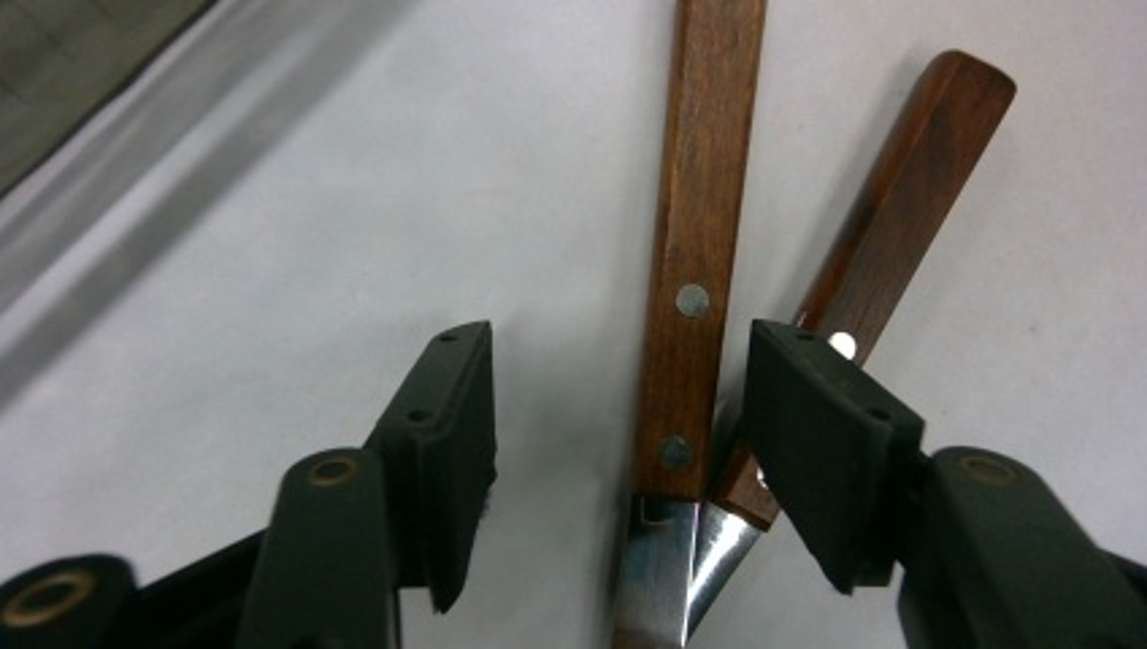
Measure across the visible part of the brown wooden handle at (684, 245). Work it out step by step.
Real span ≈ 1.4 cm
Opposite edges: (656, 242), (734, 251)
Span in the image = sqrt((734 - 656)^2 + (251 - 242)^2) = 79 px
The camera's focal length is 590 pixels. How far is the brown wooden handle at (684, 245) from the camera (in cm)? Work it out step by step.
Depth = focal length * real span / span in the image = 590 * 1.4 / 79 = 10.5 cm
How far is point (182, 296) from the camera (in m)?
0.108
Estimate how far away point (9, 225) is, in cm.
10.5
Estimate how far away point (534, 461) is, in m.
0.115
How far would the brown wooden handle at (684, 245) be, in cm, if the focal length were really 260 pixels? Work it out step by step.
Depth = focal length * real span / span in the image = 260 * 1.4 / 79 = 4.6 cm
